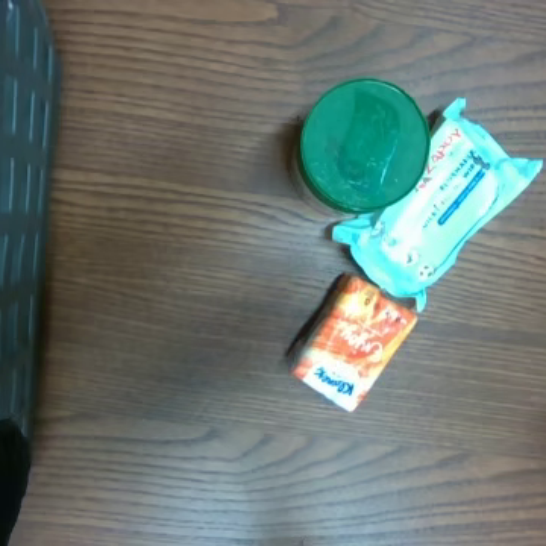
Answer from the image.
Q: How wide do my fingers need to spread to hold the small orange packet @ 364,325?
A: About 53 mm.
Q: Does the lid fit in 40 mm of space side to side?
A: No.
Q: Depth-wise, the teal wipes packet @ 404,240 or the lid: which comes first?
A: The lid.
